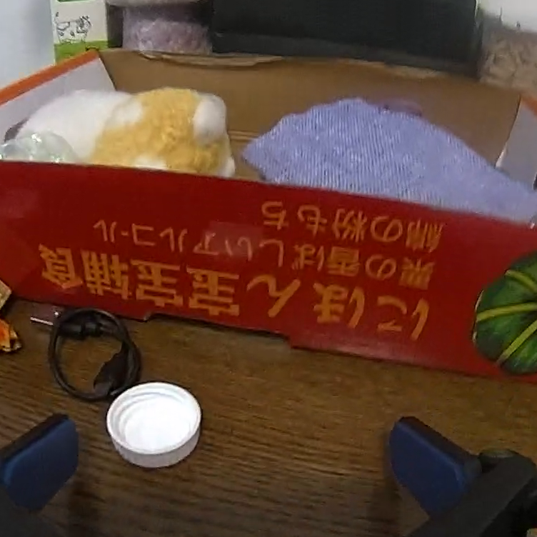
Input: To find the white cap at column 155, row 424 in a copy of this photo rotated 180 degrees, should you look on the right or left?
[A] left
[B] right
Output: B
Input: If only the right half of the picture were blacked out, would the purple cloth at column 386, row 158 be mostly blacked out too?
[A] no
[B] yes
Output: B
